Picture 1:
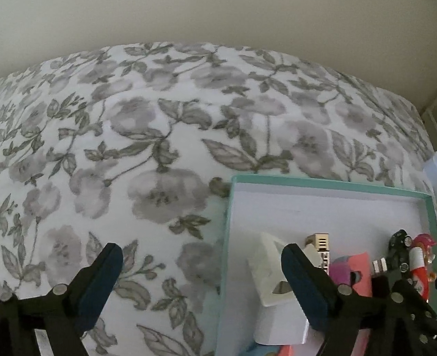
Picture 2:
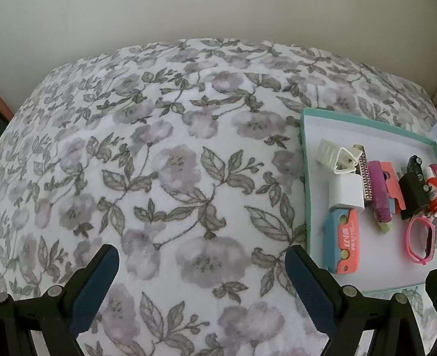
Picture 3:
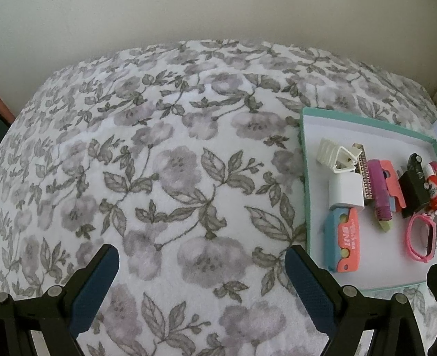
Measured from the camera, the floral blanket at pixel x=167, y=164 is 28cm away.
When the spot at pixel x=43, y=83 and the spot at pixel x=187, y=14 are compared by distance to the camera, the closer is the spot at pixel x=187, y=14.
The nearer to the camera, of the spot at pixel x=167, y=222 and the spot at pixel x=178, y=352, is the spot at pixel x=178, y=352.
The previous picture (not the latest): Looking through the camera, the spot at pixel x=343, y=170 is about 21cm away.
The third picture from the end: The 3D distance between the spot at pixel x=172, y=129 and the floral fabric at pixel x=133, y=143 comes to 5cm.
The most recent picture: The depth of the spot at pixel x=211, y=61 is 40cm.
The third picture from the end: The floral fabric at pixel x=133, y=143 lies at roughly 22cm from the camera.
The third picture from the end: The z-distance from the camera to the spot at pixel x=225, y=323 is 15cm.
